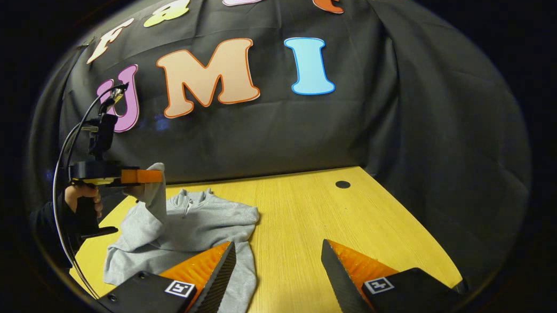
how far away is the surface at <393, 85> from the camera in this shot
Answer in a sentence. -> Looking through the camera, the surface at <393, 85> is about 65.1 centimetres away.
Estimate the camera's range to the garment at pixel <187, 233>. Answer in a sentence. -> As far as I can tell, the garment at pixel <187, 233> is 36.7 centimetres from the camera.
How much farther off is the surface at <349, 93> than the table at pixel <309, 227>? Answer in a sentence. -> Measured from the camera, the surface at <349, 93> sits behind the table at pixel <309, 227> by 23.9 centimetres.
